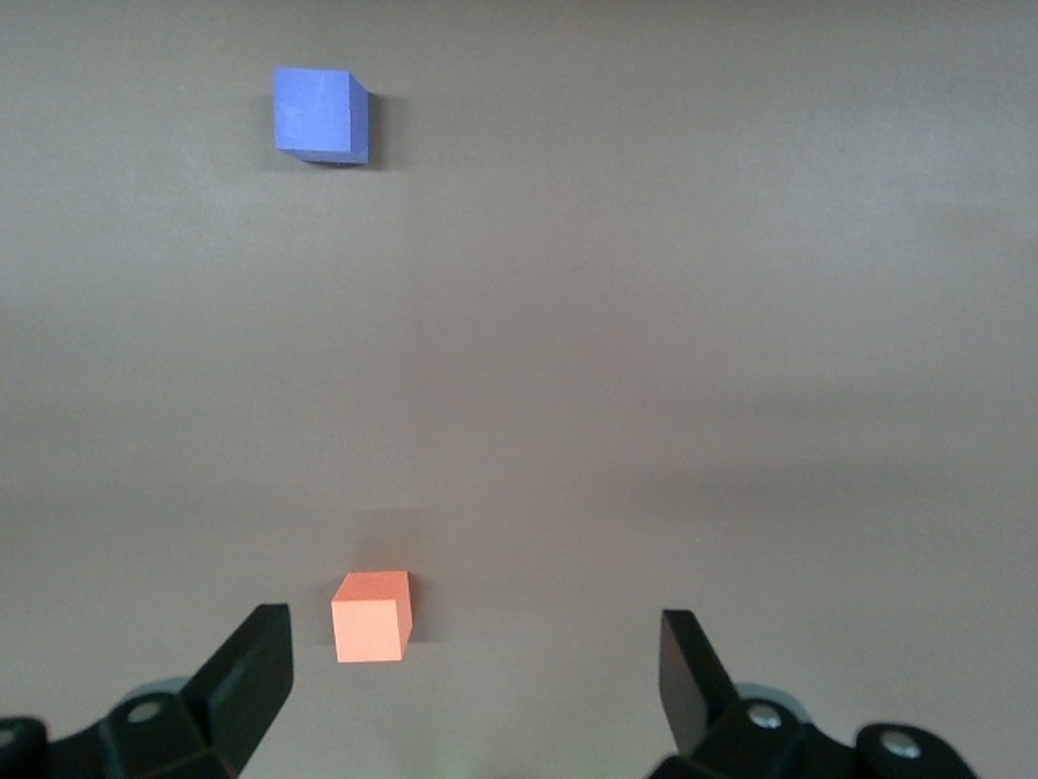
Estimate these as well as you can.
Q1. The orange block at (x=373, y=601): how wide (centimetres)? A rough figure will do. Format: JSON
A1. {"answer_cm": 7}

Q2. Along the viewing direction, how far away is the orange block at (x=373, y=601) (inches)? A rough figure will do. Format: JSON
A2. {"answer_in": 23}

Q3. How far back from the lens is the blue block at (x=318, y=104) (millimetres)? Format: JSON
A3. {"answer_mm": 487}

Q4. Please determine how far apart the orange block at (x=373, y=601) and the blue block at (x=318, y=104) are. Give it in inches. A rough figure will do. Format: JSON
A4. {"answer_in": 17}

